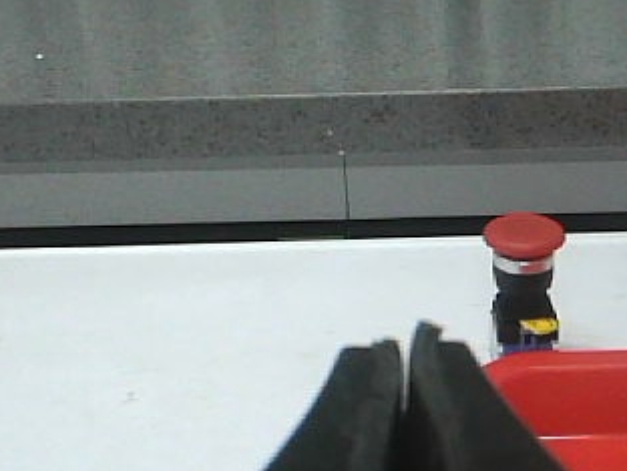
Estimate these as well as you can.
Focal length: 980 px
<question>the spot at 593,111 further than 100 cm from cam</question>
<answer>No.</answer>
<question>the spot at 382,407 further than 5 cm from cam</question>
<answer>Yes.</answer>
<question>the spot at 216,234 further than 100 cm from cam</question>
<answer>No.</answer>
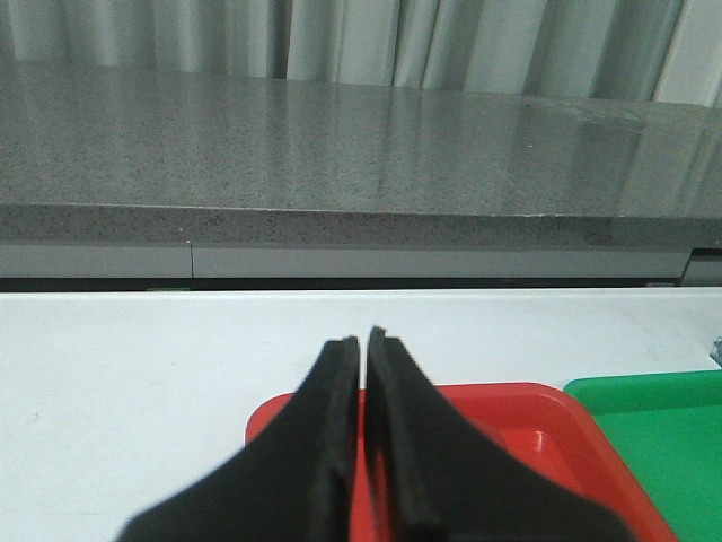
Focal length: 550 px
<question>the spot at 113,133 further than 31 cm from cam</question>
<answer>Yes.</answer>
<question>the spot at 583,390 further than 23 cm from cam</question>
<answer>Yes.</answer>
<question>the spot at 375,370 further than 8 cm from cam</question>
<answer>Yes.</answer>
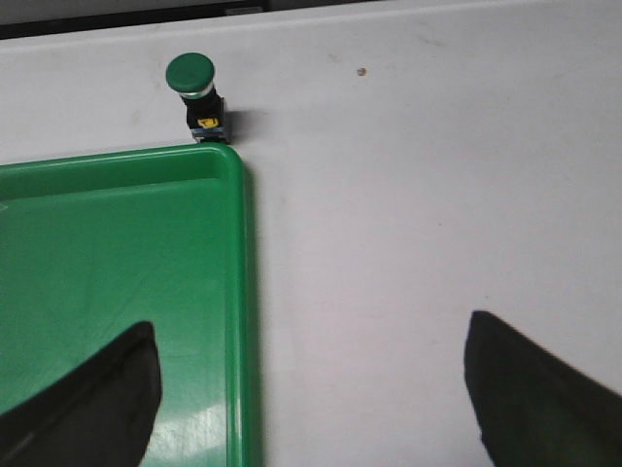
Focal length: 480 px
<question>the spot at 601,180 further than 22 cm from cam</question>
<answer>Yes.</answer>
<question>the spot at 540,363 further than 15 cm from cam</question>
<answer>No.</answer>
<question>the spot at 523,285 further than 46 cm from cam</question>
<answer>No.</answer>
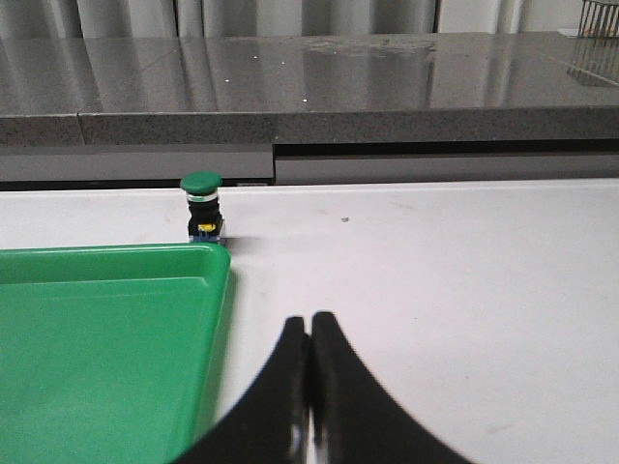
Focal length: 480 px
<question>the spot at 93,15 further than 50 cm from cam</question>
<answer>Yes.</answer>
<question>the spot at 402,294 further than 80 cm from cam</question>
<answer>No.</answer>
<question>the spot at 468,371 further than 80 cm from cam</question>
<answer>No.</answer>
